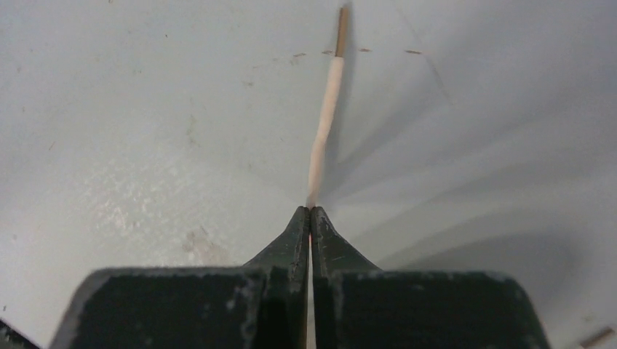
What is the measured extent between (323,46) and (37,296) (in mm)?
236

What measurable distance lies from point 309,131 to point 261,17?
0.165 feet

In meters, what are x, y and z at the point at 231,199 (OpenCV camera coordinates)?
(-0.041, 0.013, 0.160)

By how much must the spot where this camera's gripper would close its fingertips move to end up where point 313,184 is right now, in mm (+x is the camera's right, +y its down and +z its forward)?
(2, -13, 0)

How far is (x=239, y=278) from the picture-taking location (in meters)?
0.034

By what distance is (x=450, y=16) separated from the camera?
0.392 ft

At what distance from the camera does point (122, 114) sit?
14.6 centimetres

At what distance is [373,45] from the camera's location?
126mm

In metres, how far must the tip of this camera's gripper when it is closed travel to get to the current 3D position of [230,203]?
0.043

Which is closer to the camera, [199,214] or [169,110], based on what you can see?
[169,110]

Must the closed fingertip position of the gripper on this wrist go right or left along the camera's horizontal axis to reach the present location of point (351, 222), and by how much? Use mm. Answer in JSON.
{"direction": "right", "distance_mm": 21}

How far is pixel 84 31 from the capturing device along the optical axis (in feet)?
0.432

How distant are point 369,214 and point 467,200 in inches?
1.86

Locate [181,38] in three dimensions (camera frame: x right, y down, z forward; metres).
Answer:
(-0.054, -0.057, 0.130)

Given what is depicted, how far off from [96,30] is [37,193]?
99 millimetres

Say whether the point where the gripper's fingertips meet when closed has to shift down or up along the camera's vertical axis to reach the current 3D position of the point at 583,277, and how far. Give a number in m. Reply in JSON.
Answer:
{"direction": "down", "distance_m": 0.036}

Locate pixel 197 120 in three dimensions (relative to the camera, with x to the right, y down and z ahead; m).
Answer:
(-0.052, -0.025, 0.144)

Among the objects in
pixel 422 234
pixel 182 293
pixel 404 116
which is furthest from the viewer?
pixel 422 234

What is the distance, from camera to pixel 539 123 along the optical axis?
0.133m

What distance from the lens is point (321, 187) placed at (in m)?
0.153

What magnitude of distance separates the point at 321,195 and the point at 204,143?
0.062m

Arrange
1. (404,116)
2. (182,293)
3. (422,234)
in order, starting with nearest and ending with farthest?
(182,293)
(404,116)
(422,234)

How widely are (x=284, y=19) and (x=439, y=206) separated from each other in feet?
0.360

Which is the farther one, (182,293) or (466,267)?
(466,267)

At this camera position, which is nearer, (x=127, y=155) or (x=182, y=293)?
(x=182, y=293)

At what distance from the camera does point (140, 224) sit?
6.73 inches

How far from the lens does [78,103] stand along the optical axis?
0.476ft
